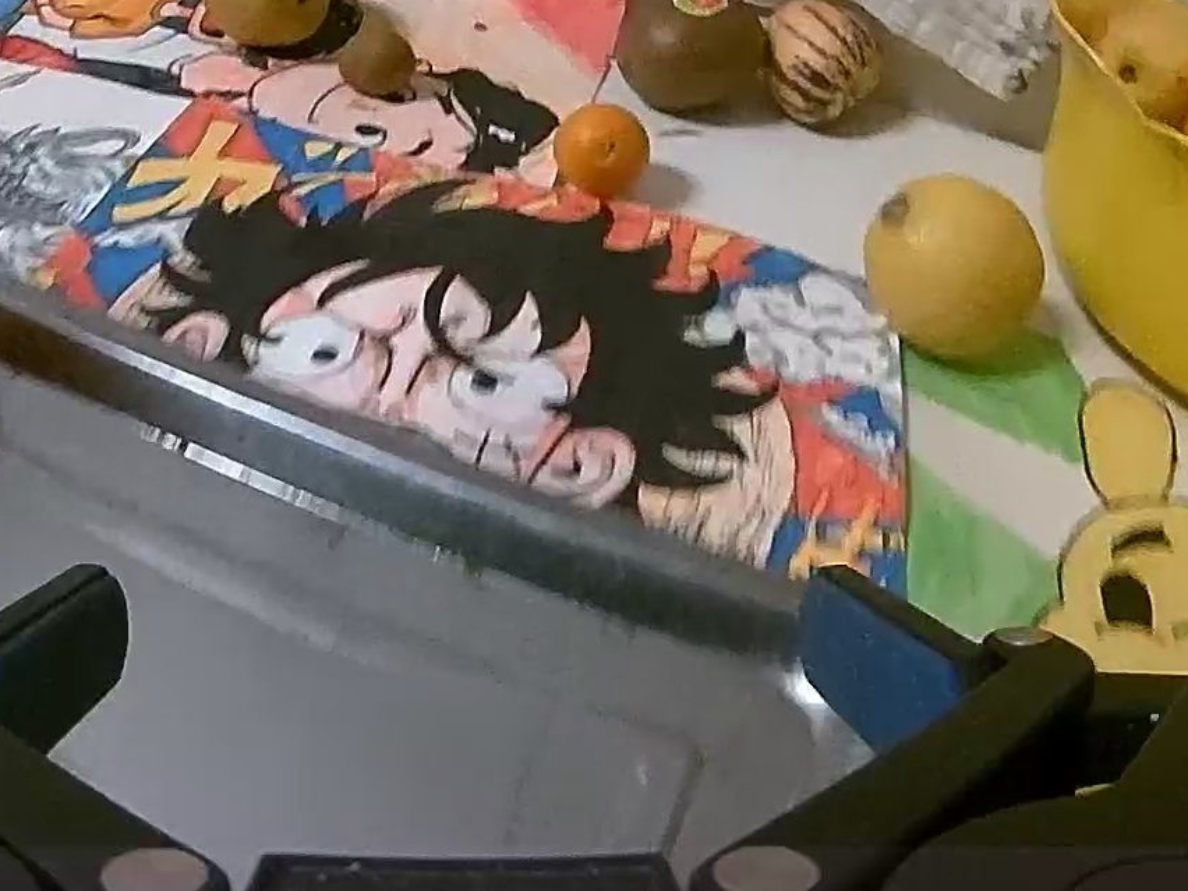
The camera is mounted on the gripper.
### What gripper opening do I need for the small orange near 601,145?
Probably around 3.3 centimeters.

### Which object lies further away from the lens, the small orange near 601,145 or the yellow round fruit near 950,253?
It would be the small orange.

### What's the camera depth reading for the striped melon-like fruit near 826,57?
The depth is 39.6 centimeters.

